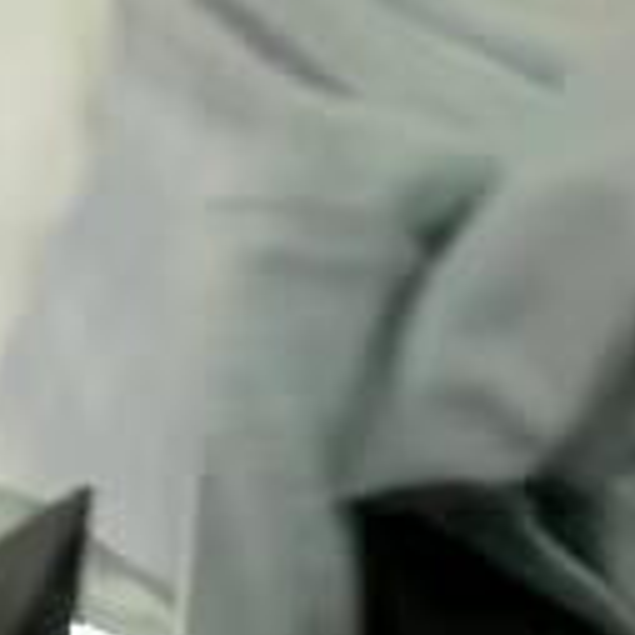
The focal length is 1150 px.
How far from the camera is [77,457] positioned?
30.8 cm

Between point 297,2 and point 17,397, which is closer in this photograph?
point 297,2

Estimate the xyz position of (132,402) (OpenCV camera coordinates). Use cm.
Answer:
(-4.7, 2.2, 29.1)

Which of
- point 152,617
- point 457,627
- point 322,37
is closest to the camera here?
point 457,627

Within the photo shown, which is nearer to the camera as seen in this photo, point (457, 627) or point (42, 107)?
point (457, 627)

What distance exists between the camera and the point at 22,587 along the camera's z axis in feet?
0.491

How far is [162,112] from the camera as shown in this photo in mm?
271

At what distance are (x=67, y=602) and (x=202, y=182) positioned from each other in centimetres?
11.9

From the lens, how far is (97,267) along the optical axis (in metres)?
0.290

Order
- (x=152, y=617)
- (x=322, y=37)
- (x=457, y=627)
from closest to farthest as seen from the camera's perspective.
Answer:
(x=457, y=627)
(x=322, y=37)
(x=152, y=617)

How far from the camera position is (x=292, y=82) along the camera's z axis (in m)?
0.251

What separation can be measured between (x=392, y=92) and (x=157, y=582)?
14.5 cm

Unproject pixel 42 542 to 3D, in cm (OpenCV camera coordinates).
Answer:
(-4.0, 3.3, 16.5)

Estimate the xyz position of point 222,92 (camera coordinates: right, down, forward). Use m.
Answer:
(-0.022, -0.052, 0.261)

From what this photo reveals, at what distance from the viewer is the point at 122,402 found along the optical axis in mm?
293

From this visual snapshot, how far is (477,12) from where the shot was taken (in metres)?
0.229

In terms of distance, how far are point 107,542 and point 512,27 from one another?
172mm

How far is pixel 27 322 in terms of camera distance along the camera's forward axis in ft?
1.016

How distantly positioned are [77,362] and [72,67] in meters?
0.077

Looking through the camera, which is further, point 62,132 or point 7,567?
point 62,132

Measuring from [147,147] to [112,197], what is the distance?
0.058ft

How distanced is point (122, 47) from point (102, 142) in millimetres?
25

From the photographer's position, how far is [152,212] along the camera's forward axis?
277 mm
